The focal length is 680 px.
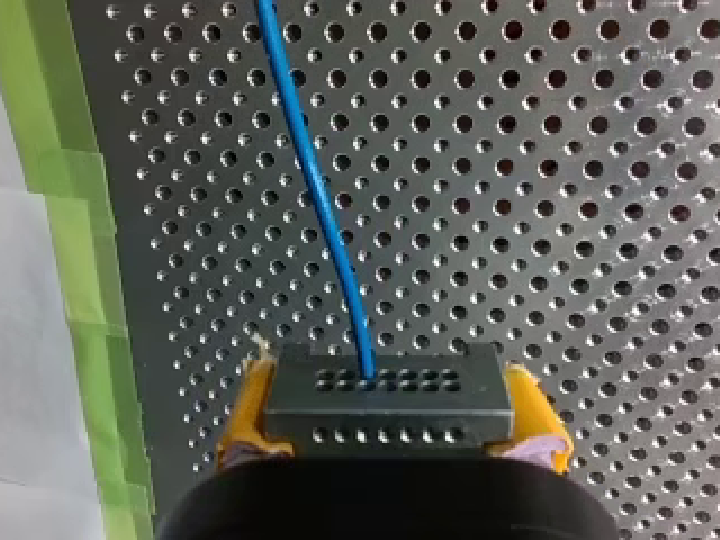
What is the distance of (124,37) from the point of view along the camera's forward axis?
340 mm

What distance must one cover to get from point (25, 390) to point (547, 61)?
0.392 meters

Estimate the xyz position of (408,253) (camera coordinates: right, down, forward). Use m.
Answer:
(0.025, -0.009, 0.352)

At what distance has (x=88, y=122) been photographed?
0.363 meters

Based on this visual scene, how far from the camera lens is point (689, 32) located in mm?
282

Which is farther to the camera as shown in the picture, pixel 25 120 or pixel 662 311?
pixel 25 120

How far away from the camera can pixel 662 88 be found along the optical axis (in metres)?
0.293

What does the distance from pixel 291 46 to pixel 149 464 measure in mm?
297

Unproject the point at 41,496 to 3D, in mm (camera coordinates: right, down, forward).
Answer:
(-237, 169, 510)

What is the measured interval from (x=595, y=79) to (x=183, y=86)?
0.644ft

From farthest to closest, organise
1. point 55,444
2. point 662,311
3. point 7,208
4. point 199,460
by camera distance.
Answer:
point 55,444, point 199,460, point 7,208, point 662,311

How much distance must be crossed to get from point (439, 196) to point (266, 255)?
102mm

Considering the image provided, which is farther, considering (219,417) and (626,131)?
(219,417)

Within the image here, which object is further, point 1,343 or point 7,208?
point 1,343

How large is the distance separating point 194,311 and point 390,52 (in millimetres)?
187

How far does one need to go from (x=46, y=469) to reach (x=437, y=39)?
407 millimetres

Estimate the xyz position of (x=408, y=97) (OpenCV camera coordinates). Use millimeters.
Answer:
(23, -81, 320)

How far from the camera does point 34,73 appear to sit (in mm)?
359

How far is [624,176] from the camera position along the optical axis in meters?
0.311

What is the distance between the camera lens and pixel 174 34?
334 millimetres

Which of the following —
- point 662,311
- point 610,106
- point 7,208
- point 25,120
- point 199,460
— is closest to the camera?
point 610,106

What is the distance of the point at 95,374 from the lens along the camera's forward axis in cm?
43.9

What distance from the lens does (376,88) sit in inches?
12.65
